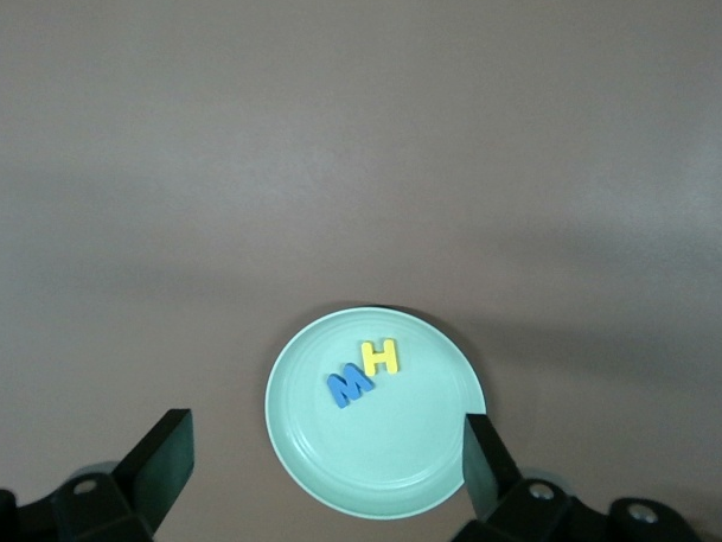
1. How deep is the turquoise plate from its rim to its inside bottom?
0.8 inches
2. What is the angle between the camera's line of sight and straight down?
11 deg
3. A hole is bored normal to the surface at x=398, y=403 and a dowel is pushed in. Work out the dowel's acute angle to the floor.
89 deg
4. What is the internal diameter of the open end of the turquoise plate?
7.5 inches
